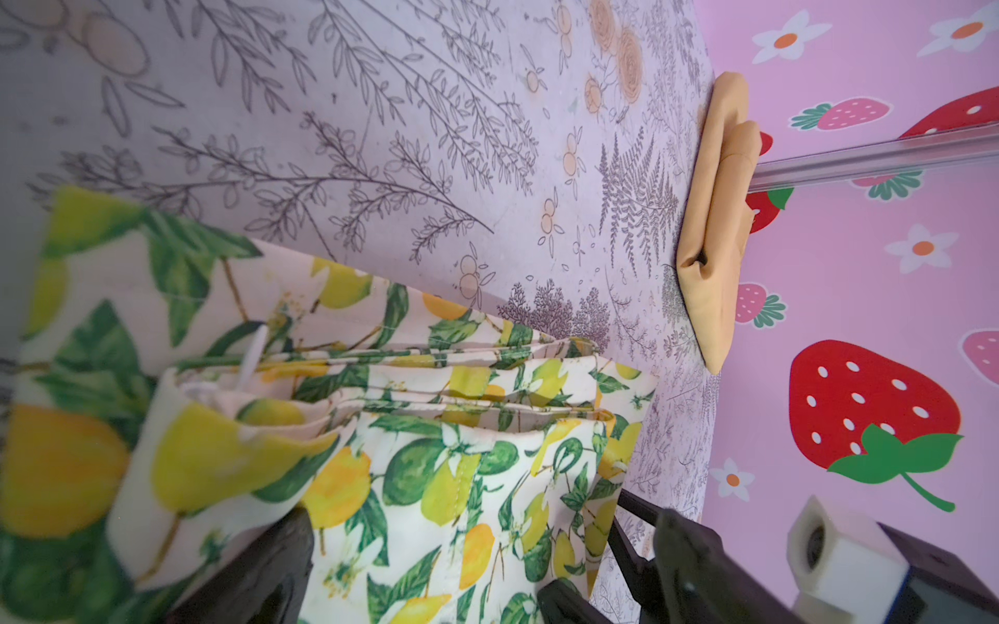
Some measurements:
- the cloth located at (x=719, y=215) offset from fingertips along pointing direction: 0.27 meters
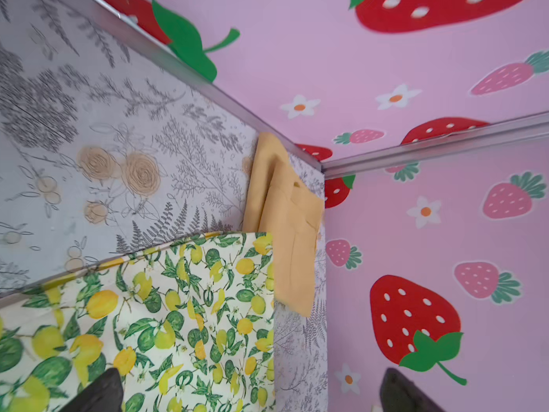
- the lemon-print skirt offset from fingertips along pointing direction: 0.14 meters
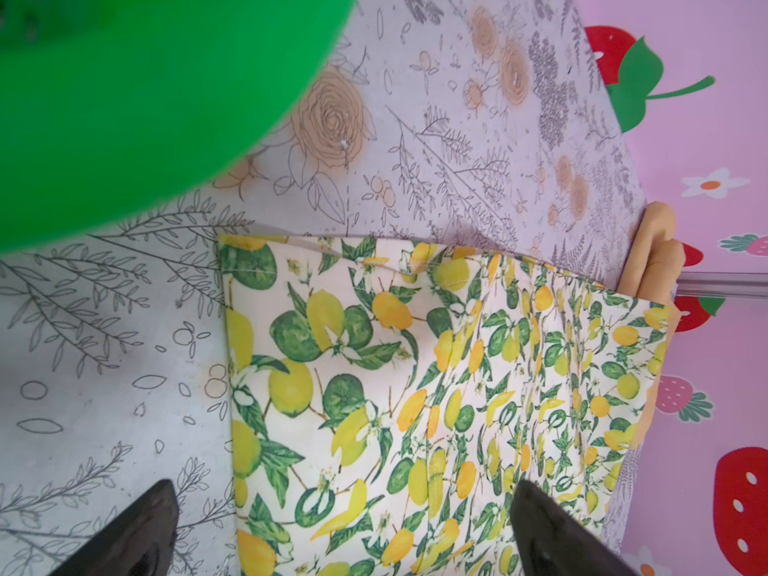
- the lemon-print skirt offset from fingertips along pointing direction: 0.09 meters
